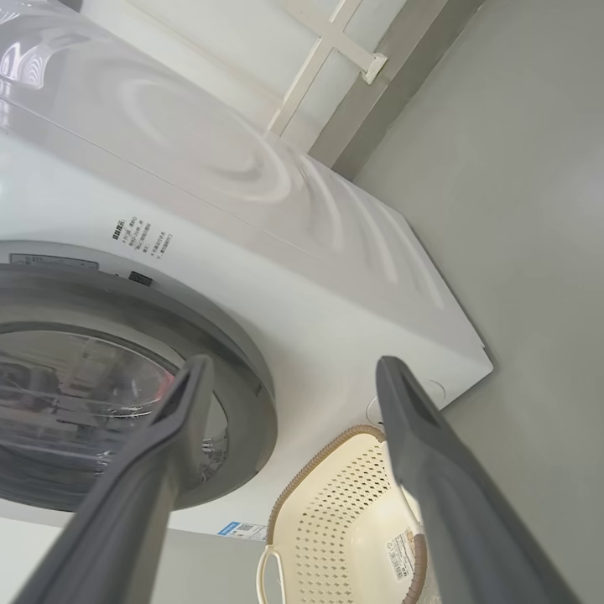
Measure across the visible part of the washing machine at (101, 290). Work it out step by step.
Actual size ~ 70.1 cm
Edge pixels: (67, 510), (139, 51)
Size in the image = sqrt((139 - 67)**2 + (510 - 51)**2) = 465 px
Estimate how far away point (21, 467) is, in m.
0.61
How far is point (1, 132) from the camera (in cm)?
30.9
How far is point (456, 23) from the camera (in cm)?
95.5
